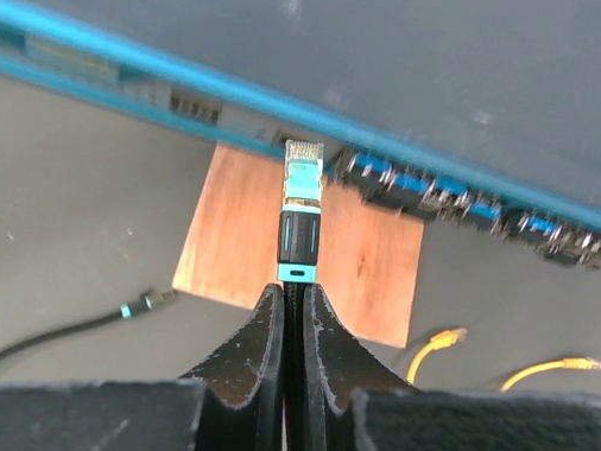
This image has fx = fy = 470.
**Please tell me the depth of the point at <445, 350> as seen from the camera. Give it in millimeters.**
456 mm.

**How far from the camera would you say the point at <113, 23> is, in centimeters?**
12.5 cm.

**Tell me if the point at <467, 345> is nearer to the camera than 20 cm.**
No.

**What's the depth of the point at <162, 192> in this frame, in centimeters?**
42.6 cm.

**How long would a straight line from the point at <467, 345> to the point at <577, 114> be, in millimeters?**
344 mm.

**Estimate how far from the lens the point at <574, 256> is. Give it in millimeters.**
180 mm.

